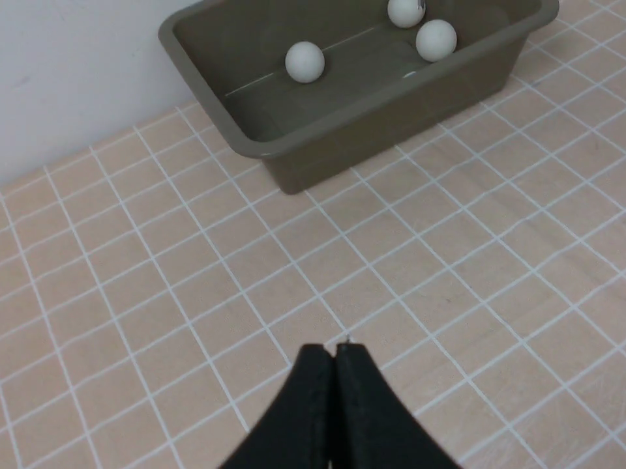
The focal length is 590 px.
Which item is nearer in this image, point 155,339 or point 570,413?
point 570,413

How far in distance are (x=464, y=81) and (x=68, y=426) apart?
41.2 cm

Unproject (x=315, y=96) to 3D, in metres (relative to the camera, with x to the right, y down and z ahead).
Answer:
(0.003, -0.138, 0.591)

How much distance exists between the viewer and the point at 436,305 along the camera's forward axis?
0.430m

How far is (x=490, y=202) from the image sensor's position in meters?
0.482

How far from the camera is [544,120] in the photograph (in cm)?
53.2

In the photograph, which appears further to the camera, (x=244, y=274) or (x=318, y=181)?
(x=318, y=181)

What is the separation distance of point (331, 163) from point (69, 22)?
25.7 centimetres

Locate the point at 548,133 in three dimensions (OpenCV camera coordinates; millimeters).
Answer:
(208, -89, 521)

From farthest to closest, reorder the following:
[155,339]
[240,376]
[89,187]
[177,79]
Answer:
[177,79] > [89,187] > [155,339] > [240,376]

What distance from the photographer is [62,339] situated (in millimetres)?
456

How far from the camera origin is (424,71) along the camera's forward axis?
0.457 m

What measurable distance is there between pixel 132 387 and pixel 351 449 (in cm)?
37.4

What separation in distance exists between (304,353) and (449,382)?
30.8 cm

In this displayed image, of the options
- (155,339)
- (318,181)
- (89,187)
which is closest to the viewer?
(155,339)

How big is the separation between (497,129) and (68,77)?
1.295 feet

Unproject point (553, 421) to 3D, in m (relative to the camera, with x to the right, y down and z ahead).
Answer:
(0.151, 0.118, 0.369)

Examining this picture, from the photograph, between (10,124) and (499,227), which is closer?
(499,227)

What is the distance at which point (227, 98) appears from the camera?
607mm

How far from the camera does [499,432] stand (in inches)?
14.53

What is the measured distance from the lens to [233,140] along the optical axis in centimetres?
43.9

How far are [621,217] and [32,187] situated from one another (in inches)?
20.37

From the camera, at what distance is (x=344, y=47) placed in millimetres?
634
